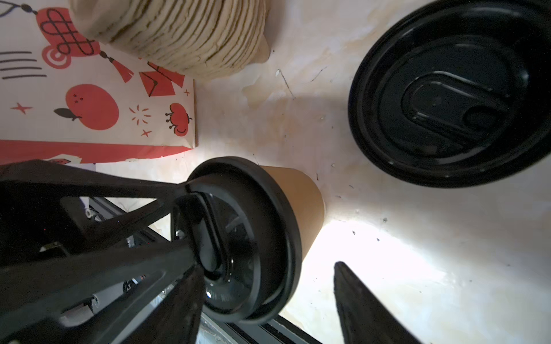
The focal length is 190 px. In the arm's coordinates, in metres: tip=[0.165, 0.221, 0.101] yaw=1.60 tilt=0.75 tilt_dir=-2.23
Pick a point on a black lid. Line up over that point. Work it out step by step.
Black lid: pixel (450, 117)
Spot straight below the gripper: (269, 275)
Offset right in the image ~ 0.073 m
Offset up in the image ~ 0.077 m
Image right, in the arm's axes = (cos(yaw), sin(yaw)) = (cos(1.60), sin(1.60)) = (-0.029, 1.000)
Image up, in the arm's axes = (-sin(yaw), cos(yaw)) = (-1.000, -0.029)
Move = offset right * image right + offset up * image up = 0.073 * (-0.029, 1.000) + 0.077 * (-1.000, -0.029) = (-0.079, 0.071) m
Goal = tip + move = (0.165, 0.221) + (-0.079, 0.071) = (0.086, 0.292) m
Distance to move = sqrt((-0.079)**2 + 0.071**2) = 0.106 m
Lined up already (within 0.02 m)? 0.106 >= 0.02, so no
